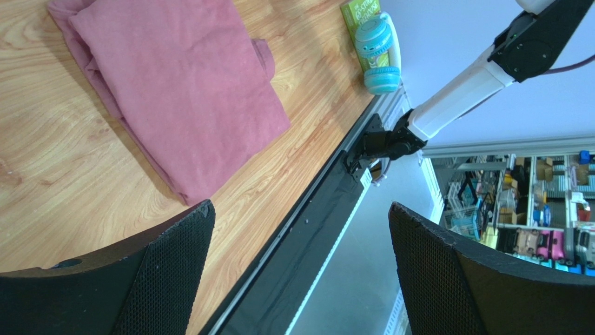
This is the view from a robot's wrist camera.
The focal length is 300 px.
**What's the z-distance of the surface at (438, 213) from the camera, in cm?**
Around 112.1 centimetres.

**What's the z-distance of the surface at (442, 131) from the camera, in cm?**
Around 93.1 centimetres.

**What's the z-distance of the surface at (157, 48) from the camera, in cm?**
Around 36.3 centimetres.

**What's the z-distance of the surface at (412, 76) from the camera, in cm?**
Around 86.0 centimetres.

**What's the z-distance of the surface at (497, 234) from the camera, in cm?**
Around 389.2 centimetres.

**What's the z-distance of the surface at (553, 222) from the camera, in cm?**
Around 371.6 centimetres.

